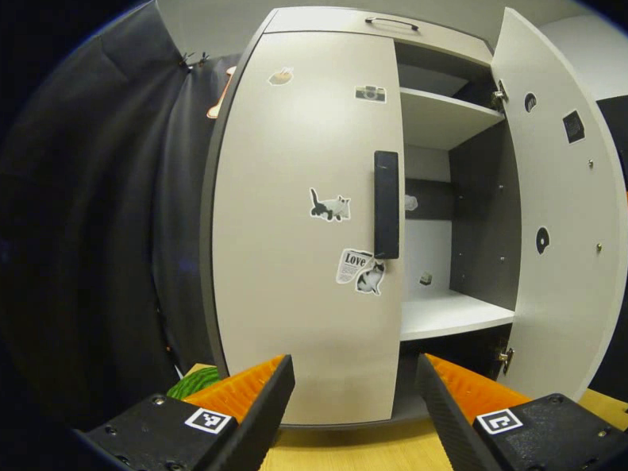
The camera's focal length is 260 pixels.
Between the spot at pixel (487, 160) and the spot at pixel (217, 286), the one that comes first in depth is the spot at pixel (217, 286).
From where the picture was taken, the spot at pixel (288, 298) is about 29.5 centimeters away.
Measured from the camera, the spot at pixel (225, 364) is 29.0 centimeters away.
Measured in 3D, the distance from the spot at pixel (209, 322) to the spot at pixel (225, 364) is 7.3 centimeters.
Between the spot at pixel (209, 322) and the spot at pixel (510, 418), the one that comes first in depth is the spot at pixel (510, 418).
A straight line from the spot at pixel (487, 160) to the spot at pixel (510, 418) would be 52.9 centimeters long.
Straight-line distance, the spot at pixel (217, 286) to the spot at pixel (258, 102): 27.4 centimeters.
The range from the camera to the spot at pixel (258, 102) is 29.7 centimeters.
